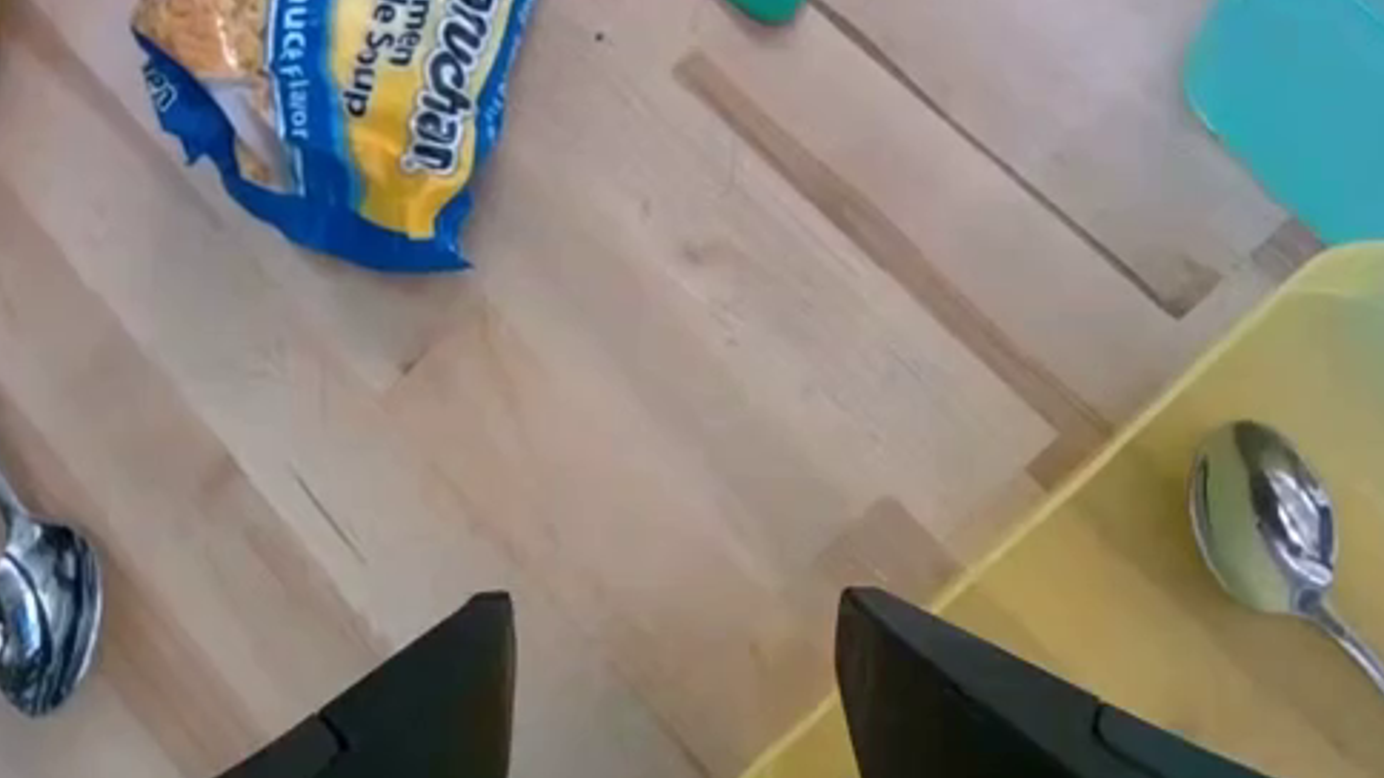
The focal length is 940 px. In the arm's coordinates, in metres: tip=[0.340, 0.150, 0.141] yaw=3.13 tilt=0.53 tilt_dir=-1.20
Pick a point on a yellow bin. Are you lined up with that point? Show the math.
Yellow bin: at (1185, 693)
Spot straight below the gripper: (767, 620)
Offset right in the image ≈ 0.105 m
Offset up in the image ≈ -0.019 m
Image right, in the arm's axes = (cos(yaw), sin(yaw)) = (cos(3.13), sin(3.13)) = (-1.000, 0.012)
Image up, in the arm's axes = (-sin(yaw), cos(yaw)) = (-0.012, -1.000)
Move = offset right × image right + offset up × image up = 0.105 × (-1.000, 0.012) + (-0.019) × (-0.012, -1.000) = (-0.105, 0.020) m
New position = tip + move = (0.340, 0.150) + (-0.105, 0.020) = (0.235, 0.170) m
Length of the move = √((-0.105)² + 0.020²) = 0.107 m
Lined up (within 0.02 m)? 0.107 ≥ 0.02, so no
